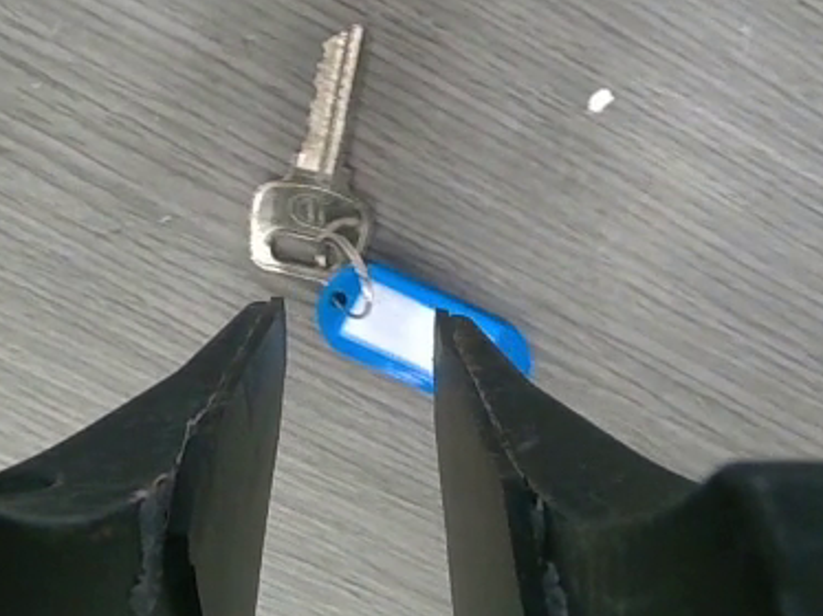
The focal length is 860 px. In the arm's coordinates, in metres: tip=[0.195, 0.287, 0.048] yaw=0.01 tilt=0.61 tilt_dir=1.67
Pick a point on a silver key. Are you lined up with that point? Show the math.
Silver key: at (306, 207)
Going straight down, the gripper lands at: (367, 274)
Error right in the picture ≈ -0.012 m
Error up in the picture ≈ 0.013 m
Picture right, in the arm's axes = (cos(yaw), sin(yaw)) = (cos(0.01), sin(0.01)) = (1.000, 0.010)
Picture up, in the arm's axes = (-sin(yaw), cos(yaw)) = (-0.010, 1.000)
Move = error right × picture right + error up × picture up = -0.012 × (1.000, 0.010) + 0.013 × (-0.010, 1.000) = (-0.012, 0.013) m
Goal = tip + move = (0.195, 0.287) + (-0.012, 0.013) = (0.183, 0.300) m
Distance to move = √((-0.012)² + 0.013²) = 0.018 m
Lined up (within 0.02 m)? 0.018 < 0.02, so yes
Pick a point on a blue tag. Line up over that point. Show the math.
Blue tag: at (394, 337)
Going straight down, the gripper lands at: (367, 274)
Error right in the picture ≈ 0.007 m
Error up in the picture ≈ -0.014 m
Picture right, in the arm's axes = (cos(yaw), sin(yaw)) = (cos(0.01), sin(0.01)) = (1.000, 0.010)
Picture up, in the arm's axes = (-sin(yaw), cos(yaw)) = (-0.010, 1.000)
Move = error right × picture right + error up × picture up = 0.007 × (1.000, 0.010) + (-0.014) × (-0.010, 1.000) = (0.007, -0.014) m
Goal = tip + move = (0.195, 0.287) + (0.007, -0.014) = (0.202, 0.273) m
Distance to move = √(0.007² + (-0.014)²) = 0.016 m
Already lined up (within 0.02 m)? 0.016 < 0.02, so yes
